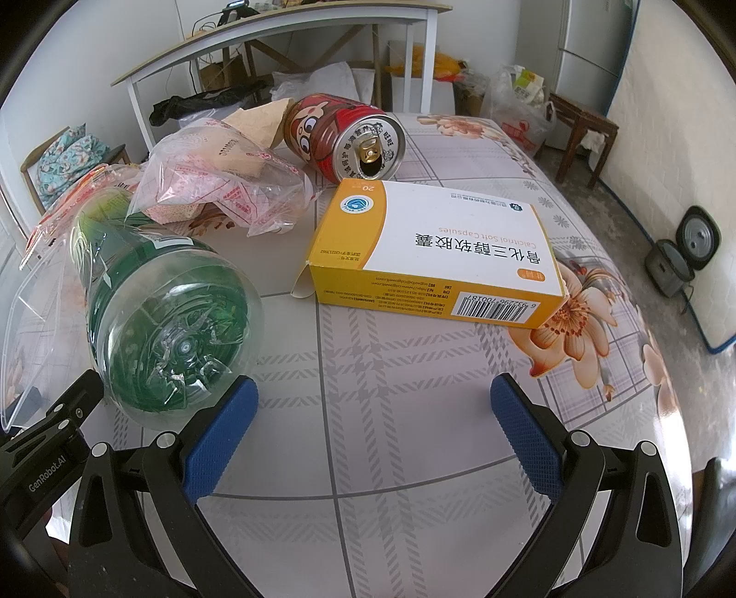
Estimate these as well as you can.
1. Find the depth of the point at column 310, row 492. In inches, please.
~3.5 inches.
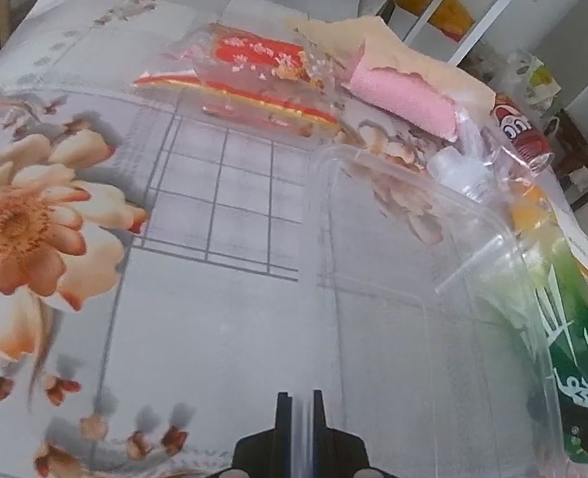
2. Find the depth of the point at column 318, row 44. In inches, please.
~14.0 inches.
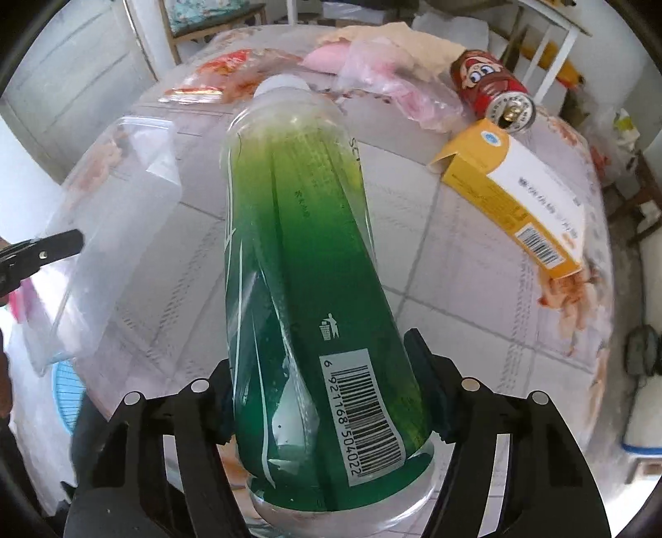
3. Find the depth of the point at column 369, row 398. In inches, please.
~2.6 inches.
